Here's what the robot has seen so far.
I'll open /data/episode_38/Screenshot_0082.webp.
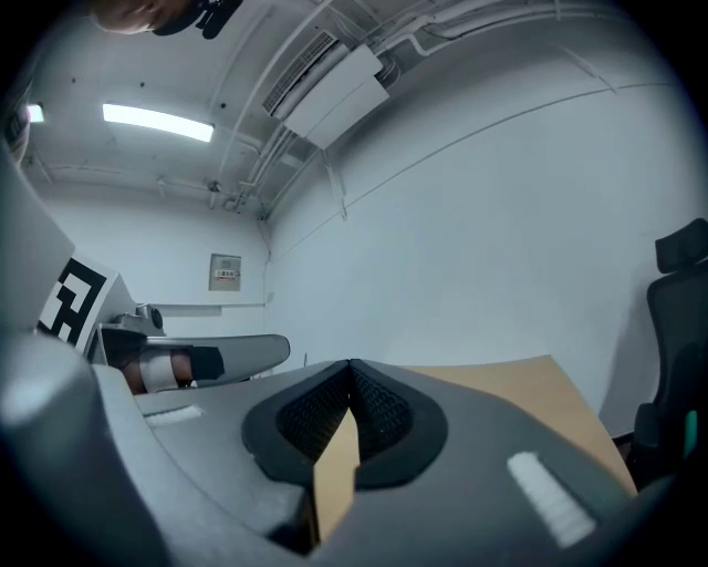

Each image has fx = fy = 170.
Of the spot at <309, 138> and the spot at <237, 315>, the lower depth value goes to the spot at <309, 138>.
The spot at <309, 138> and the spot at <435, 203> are one hundred twenty-seven centimetres apart.
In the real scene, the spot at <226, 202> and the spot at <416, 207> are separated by two hundred fifty-three centimetres, point to point.
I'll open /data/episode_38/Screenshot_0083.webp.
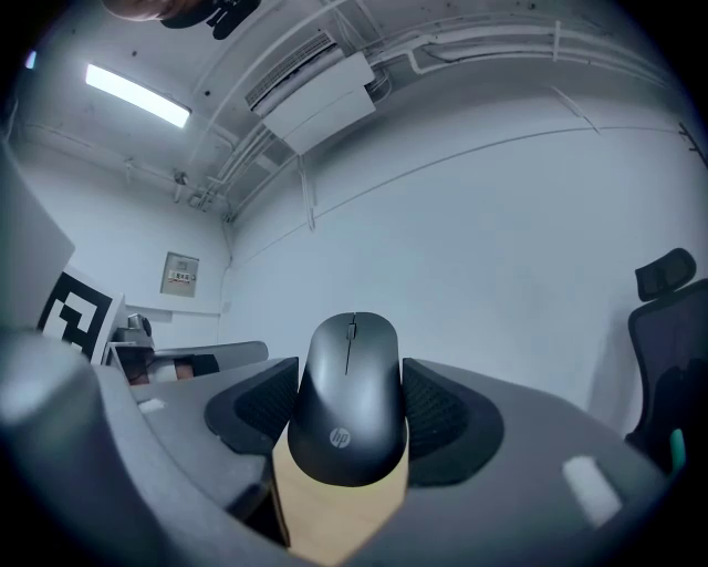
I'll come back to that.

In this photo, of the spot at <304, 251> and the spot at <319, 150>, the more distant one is the spot at <319, 150>.
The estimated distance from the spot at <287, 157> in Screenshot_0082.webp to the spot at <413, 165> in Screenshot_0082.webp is one hundred fifty-two centimetres.
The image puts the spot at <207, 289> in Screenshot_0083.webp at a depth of one hundred eighty centimetres.
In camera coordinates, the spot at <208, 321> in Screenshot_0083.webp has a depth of one hundred seventy-six centimetres.
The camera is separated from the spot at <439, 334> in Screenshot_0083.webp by seventy-three centimetres.
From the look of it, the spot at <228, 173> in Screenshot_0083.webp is one hundred forty-seven centimetres from the camera.
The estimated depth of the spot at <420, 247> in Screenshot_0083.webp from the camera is eighty-five centimetres.
